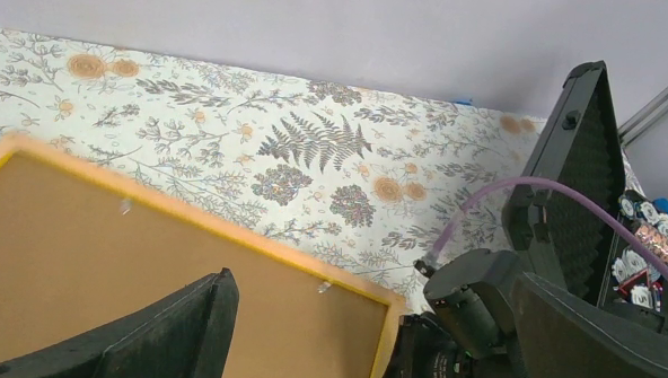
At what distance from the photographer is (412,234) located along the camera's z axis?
60.5 cm

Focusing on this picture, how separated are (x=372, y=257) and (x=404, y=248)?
0.150ft

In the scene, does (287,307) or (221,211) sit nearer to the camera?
(287,307)

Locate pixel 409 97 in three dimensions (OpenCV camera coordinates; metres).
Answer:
(0.117, -0.141, 0.752)

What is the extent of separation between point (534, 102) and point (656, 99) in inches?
9.63

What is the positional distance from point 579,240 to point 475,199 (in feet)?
0.468

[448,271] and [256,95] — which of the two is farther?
[256,95]

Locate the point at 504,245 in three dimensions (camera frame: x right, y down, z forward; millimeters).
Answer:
(234, 77, 640)

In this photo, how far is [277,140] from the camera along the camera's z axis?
625mm

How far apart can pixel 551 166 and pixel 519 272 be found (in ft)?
0.741

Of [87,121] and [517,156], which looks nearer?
[87,121]

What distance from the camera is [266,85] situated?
0.674 m

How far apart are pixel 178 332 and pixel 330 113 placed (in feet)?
1.923

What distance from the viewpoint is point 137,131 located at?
22.49 inches

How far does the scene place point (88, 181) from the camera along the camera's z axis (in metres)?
0.522

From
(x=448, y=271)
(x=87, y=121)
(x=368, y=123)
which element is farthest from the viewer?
(x=368, y=123)

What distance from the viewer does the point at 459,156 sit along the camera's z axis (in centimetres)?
71.2

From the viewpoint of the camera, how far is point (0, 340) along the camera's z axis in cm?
41.9

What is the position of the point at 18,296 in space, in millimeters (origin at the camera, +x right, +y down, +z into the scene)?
(-273, 94, 442)

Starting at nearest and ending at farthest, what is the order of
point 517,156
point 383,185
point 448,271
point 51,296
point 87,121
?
point 448,271, point 51,296, point 87,121, point 383,185, point 517,156

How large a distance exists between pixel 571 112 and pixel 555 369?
0.494 m

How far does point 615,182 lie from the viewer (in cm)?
69.0

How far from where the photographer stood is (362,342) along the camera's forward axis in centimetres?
50.4
